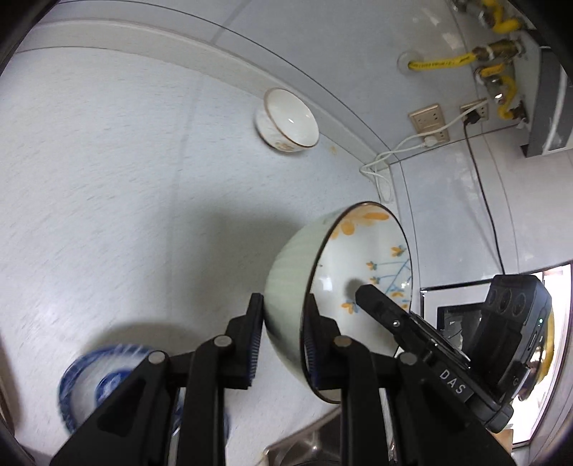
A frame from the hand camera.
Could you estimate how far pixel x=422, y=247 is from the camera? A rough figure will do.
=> The camera is 515 millimeters from pixel x=422, y=247.
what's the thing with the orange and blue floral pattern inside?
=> It's a white bowl with a dark rim.
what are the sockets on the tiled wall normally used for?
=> They're for plugging in electrical appliances to get power.
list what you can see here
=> A black gripper, a floral bowl, a small white cup or bowl, a blue and white dish, a countertop, wall outlets, cables and yellow hoses.
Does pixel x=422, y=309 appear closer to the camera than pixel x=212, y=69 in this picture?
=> no
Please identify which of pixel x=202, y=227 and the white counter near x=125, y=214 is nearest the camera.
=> The white counter near x=125, y=214 is closer to the camera.
